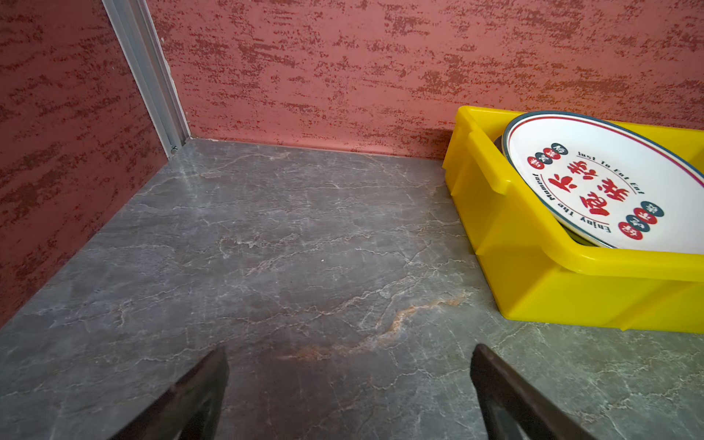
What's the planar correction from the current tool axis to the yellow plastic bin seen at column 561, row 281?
right 15.0 cm, then down 2.7 cm
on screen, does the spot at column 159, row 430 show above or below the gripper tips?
below
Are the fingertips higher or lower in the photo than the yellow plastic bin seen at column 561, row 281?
lower
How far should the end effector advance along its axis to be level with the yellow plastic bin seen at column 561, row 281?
7.3 cm
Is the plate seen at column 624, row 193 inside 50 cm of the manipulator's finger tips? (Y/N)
Y
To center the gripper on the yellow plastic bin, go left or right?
right
